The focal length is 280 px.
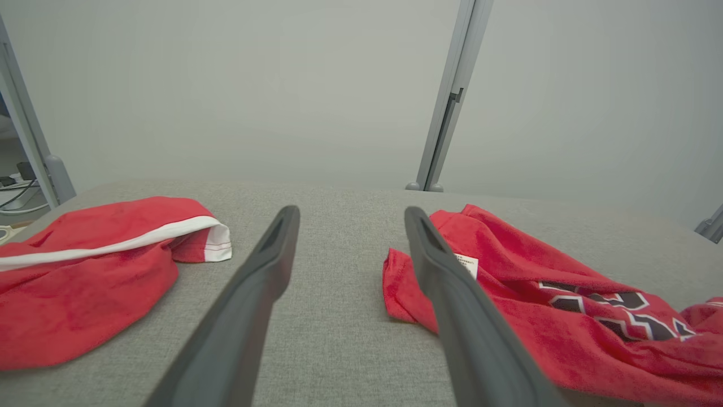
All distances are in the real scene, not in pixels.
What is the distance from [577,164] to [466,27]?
50.2cm

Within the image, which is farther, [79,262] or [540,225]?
[540,225]

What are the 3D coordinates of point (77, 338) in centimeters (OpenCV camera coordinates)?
(-19.7, 9.9, 18.4)

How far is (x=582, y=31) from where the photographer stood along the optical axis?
59.8 centimetres

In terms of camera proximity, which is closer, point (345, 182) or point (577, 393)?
point (577, 393)

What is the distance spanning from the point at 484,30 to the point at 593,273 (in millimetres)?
553

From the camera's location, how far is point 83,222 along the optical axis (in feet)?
0.87

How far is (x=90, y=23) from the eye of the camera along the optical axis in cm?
54.7

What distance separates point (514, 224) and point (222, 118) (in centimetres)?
65.2

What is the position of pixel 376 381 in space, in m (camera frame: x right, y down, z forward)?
(0.012, 0.131, 0.195)

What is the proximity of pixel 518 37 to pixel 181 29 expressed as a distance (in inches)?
28.54

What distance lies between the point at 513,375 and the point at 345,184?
2.368 ft

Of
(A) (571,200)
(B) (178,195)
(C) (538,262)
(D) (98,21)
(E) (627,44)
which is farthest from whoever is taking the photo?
(A) (571,200)

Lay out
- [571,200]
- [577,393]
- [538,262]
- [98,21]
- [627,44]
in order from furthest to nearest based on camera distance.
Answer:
[571,200] > [627,44] > [98,21] > [538,262] > [577,393]

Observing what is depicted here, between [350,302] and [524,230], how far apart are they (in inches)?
10.72

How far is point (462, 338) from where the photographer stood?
6.0 cm

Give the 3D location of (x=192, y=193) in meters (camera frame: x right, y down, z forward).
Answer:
(-0.240, -0.005, 0.398)

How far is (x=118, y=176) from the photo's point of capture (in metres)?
0.72

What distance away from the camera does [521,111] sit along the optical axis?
2.257ft

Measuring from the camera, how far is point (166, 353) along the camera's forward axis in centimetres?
19.6

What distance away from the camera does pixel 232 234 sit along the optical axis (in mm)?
314

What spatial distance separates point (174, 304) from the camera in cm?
22.9

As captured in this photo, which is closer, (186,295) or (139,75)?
(186,295)
